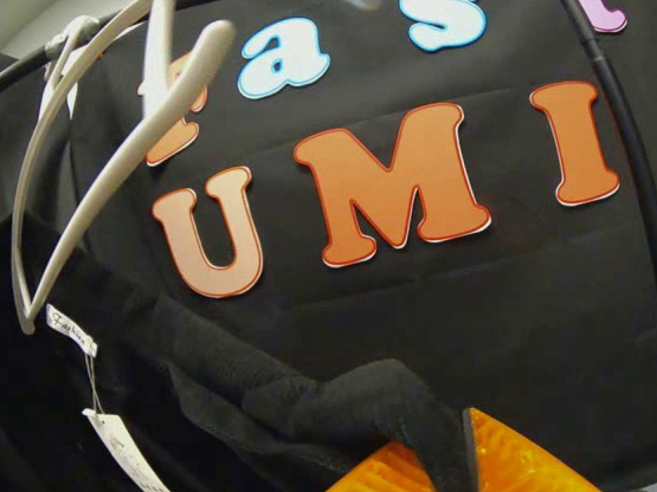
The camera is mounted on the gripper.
Along the camera's viewing axis, the spot at pixel 471,259 is 76 centimetres out.
In this image, the depth of the spot at pixel 487,269 is roughly 75 centimetres.
From the look of it, the spot at pixel 361,149 is 81 centimetres from the camera.
A string stretched from the spot at pixel 378,63 to the spot at pixel 656,433 would measure 138 centimetres.
A string stretched from the spot at pixel 471,259 to the spot at pixel 574,387 would measure 45 centimetres.
The spot at pixel 656,433 is at a depth of 64 centimetres.
The distance between the lens and the spot at pixel 378,63 is 80 centimetres.
The distance from the camera to the spot at pixel 574,387 is 71 centimetres.
